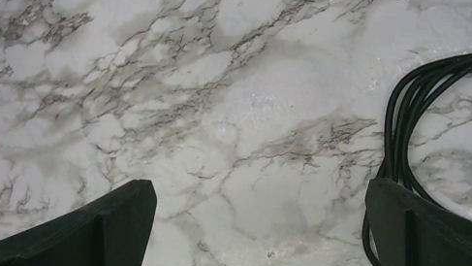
In order to align with the marble, should the arm translate left or right?
Answer: Left
Question for the scene: gripper goes 90 mm ahead in its facing direction — is the marble still beyond it?
Answer: Yes
